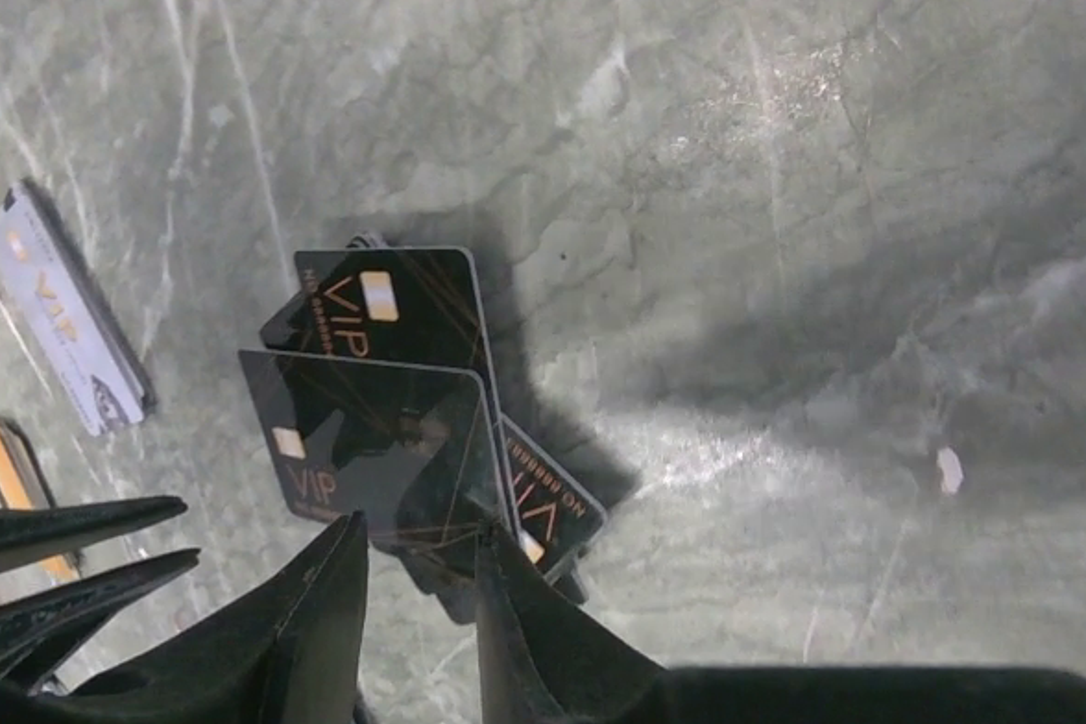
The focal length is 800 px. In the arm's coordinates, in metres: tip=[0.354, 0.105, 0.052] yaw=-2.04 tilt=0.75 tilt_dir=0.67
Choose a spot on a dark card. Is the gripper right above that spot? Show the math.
Dark card: pixel (377, 429)
Where the gripper would land: (530, 450)
Gap right in the image ≈ -0.043 m
Gap up in the image ≈ -0.010 m, ignoring height (the point only appears above the landing spot because of the viewpoint)
Image right, in the arm's axes = (cos(yaw), sin(yaw)) = (cos(-2.04), sin(-2.04)) = (-0.452, -0.892)
Image up, in the arm's axes = (-sin(yaw), cos(yaw)) = (0.892, -0.452)
Move = gap right * image right + gap up * image up = -0.043 * (-0.452, -0.892) + (-0.010) * (0.892, -0.452) = (0.011, 0.043) m
Target = tip + move = (0.354, 0.105) + (0.011, 0.043) = (0.365, 0.148) m
Length of the move = sqrt(0.011^2 + 0.043^2) = 0.044 m
Lined up (within 0.02 m)? 0.044 >= 0.02, so no
